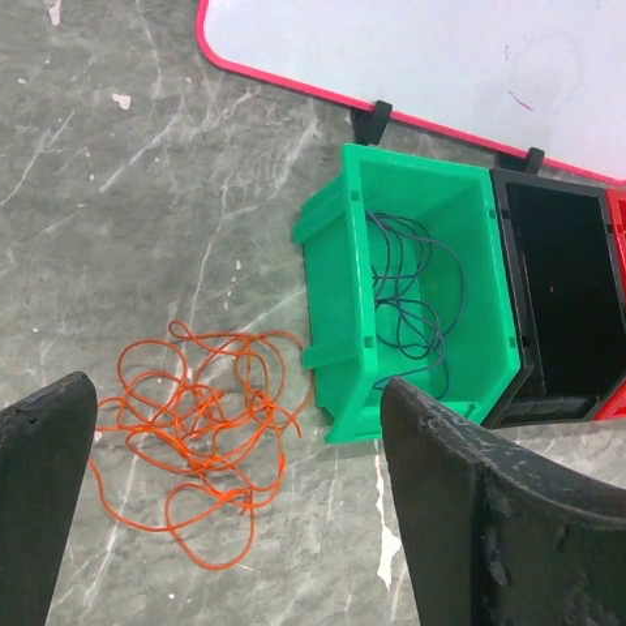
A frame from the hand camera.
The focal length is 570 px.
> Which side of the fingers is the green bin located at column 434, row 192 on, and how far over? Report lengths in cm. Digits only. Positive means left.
-12.8
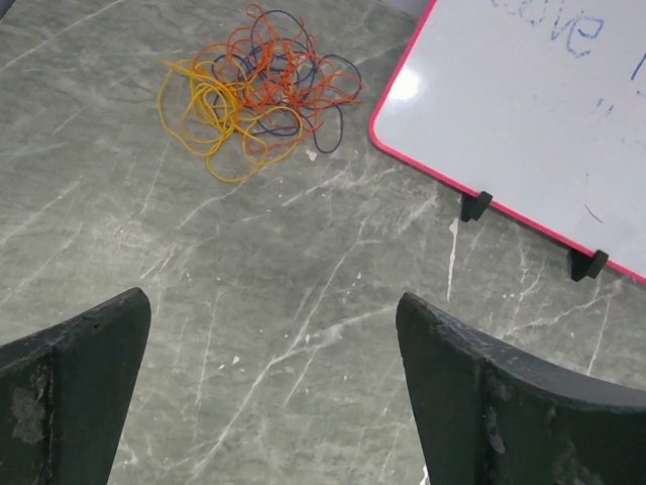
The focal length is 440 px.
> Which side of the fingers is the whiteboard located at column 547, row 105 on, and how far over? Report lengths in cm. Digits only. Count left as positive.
-26.9
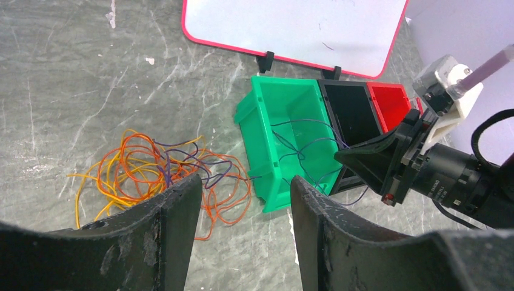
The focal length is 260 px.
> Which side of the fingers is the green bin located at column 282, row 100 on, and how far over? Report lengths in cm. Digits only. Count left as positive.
-4.7
